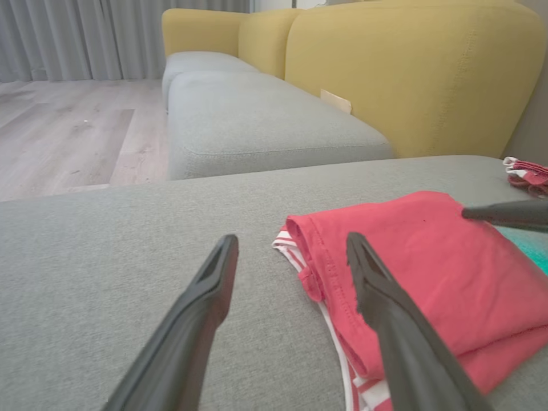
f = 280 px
Input: I'd like the distance from the camera to the yellow backrest @ x=410, y=73. Reply in plain English.
Output: I'd say 0.705 metres.
Input: For this photo, is the spot at x=393, y=156 or the spot at x=31, y=62 closer to the camera? Reply in plain English.
Output: the spot at x=393, y=156
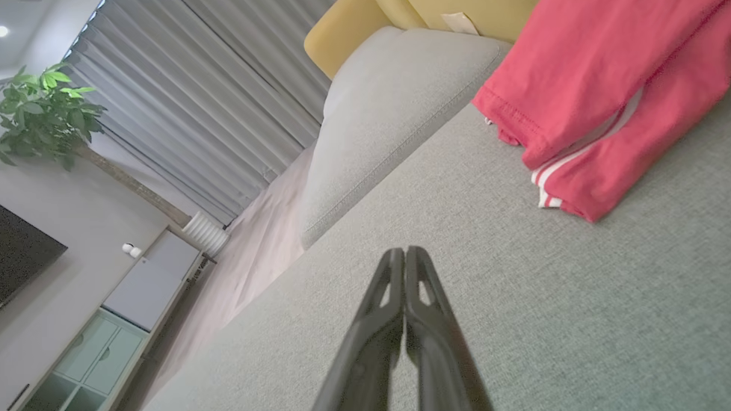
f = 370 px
Input: I'd like the distance from the camera to the spot at x=335, y=110. Reply in plain English.
Output: I'd say 1.287 metres.
Input: For this photo, is the spot at x=255, y=202 or the spot at x=84, y=368 closer to the camera? Reply in plain English.
Output: the spot at x=84, y=368
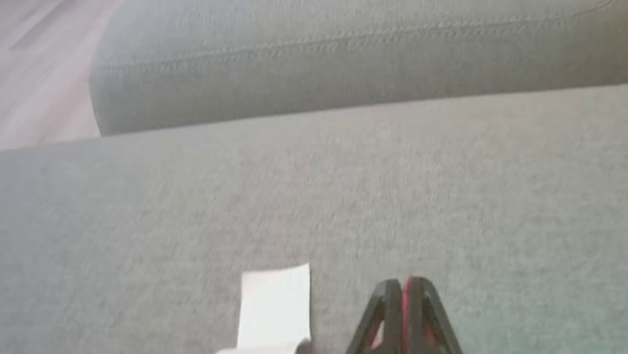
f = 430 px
Input: I'd like the distance from the camera to the spot at x=294, y=103. Reply in plain English.
Output: I'd say 0.424 metres.
Input: For this photo, is the spot at x=79, y=123 or the spot at x=483, y=218 closer to the camera? Reply in plain English.
Output: the spot at x=483, y=218
